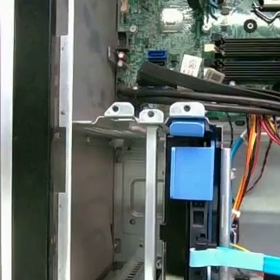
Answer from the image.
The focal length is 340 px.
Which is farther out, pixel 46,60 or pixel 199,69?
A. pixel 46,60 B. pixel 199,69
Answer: B. pixel 199,69
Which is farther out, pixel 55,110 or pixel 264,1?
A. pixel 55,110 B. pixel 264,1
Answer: B. pixel 264,1
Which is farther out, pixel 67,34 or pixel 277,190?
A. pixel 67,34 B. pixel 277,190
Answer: B. pixel 277,190
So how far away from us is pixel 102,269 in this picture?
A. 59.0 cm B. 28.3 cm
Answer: B. 28.3 cm
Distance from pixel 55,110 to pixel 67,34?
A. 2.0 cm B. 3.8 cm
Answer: B. 3.8 cm
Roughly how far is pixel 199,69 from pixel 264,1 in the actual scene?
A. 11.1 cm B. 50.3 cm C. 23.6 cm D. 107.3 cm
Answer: A. 11.1 cm
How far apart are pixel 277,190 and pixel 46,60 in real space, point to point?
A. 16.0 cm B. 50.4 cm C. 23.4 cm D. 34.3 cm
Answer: C. 23.4 cm
